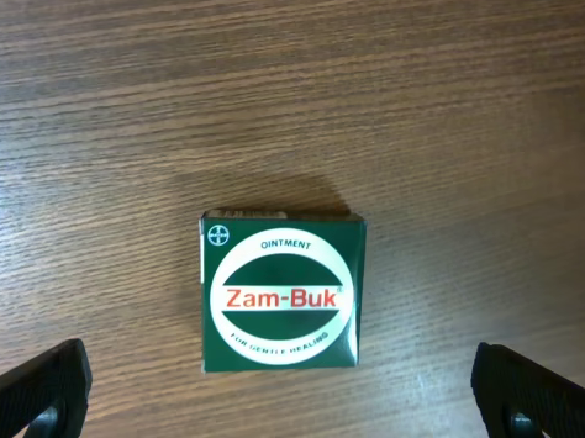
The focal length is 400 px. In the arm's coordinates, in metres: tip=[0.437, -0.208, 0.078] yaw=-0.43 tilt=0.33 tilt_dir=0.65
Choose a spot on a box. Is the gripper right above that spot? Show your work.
Box: pixel (283, 259)
Going straight down, the gripper lands at: (266, 281)
Error right in the picture: about 0.006 m
Error up in the picture: about 0.008 m
Picture right, in the arm's axes = (cos(yaw), sin(yaw)) = (cos(-0.43), sin(-0.43)) = (0.909, -0.417)
Picture up, in the arm's axes = (-sin(yaw), cos(yaw)) = (0.417, 0.909)
Move = error right * picture right + error up * picture up = 0.006 * (0.909, -0.417) + 0.008 * (0.417, 0.909) = (0.009, 0.005) m
Goal = tip + move = (0.437, -0.208) + (0.009, 0.005) = (0.446, -0.203) m
Length of the move = sqrt(0.009^2 + 0.005^2) = 0.010 m
Lined up (within 0.02 m)? 0.010 < 0.02, so yes
